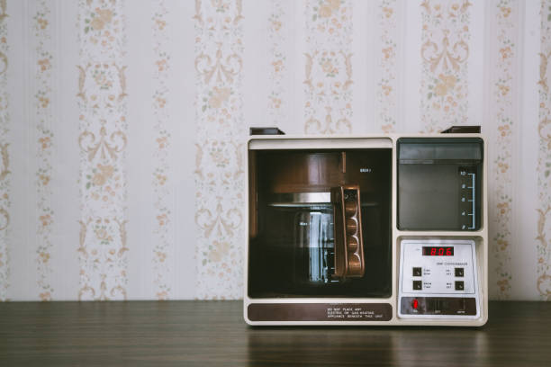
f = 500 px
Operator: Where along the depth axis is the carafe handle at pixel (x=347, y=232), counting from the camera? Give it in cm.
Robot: 67
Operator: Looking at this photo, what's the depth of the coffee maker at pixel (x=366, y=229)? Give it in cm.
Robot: 72
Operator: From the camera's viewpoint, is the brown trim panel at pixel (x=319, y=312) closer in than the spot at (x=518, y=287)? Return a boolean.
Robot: True
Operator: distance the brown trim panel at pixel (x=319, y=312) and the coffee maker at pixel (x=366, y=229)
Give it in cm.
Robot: 14
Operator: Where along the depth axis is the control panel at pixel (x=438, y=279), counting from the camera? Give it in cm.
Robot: 69
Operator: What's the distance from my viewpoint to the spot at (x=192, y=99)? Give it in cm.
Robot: 90
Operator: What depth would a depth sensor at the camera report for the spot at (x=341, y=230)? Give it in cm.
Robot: 67
